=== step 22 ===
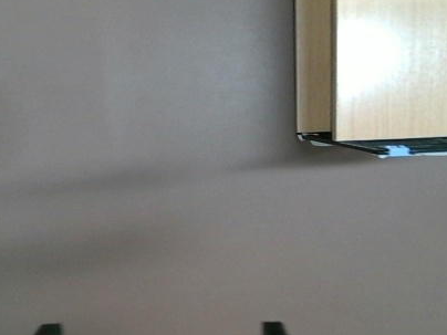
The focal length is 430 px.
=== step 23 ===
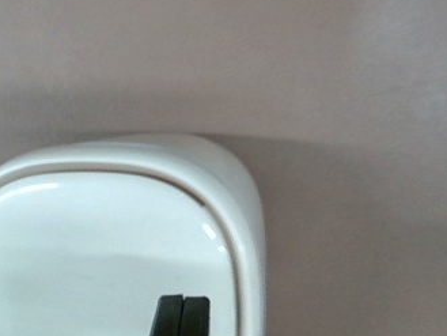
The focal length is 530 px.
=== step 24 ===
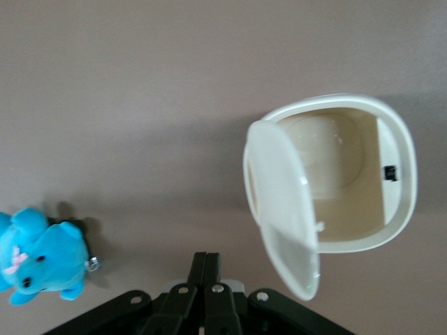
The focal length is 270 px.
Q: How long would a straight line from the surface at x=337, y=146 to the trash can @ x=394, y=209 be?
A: About 12.9 cm.
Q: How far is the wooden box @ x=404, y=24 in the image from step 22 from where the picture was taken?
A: The camera is 43.5 cm from the wooden box @ x=404, y=24 in the image from step 22.
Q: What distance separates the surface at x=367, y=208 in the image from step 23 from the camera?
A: 33.1 cm.
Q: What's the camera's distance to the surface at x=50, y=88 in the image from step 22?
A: 55.8 cm, roughly.
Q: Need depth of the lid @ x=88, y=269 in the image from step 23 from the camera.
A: Its depth is about 20.9 cm.
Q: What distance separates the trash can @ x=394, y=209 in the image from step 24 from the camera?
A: Around 21.2 cm.
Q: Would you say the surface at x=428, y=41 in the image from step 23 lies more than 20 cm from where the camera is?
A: Yes
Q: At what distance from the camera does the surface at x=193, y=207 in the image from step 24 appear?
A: 42.8 cm.
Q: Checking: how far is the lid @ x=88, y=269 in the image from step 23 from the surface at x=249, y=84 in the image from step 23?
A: Close to 16.6 cm.
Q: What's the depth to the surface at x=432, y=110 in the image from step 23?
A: I'd estimate 31.7 cm.
